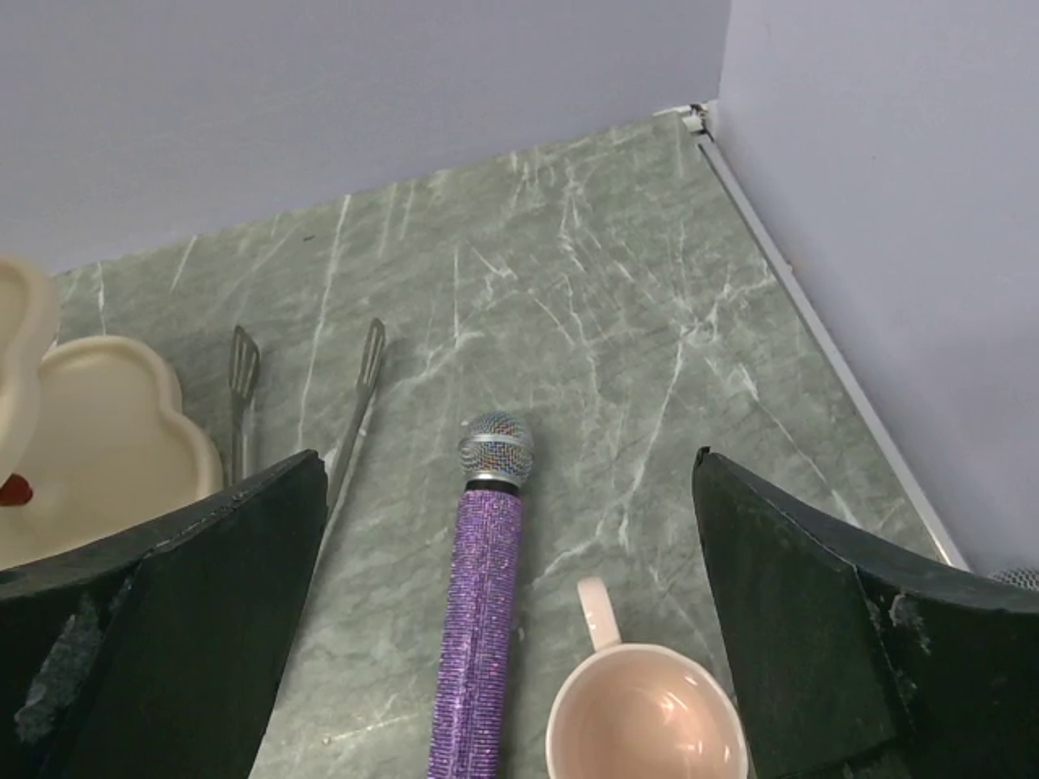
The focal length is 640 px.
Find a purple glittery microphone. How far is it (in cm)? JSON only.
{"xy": [495, 447], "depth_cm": 40.6}
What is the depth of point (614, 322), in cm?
50.1
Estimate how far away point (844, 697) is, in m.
0.077
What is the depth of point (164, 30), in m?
0.459
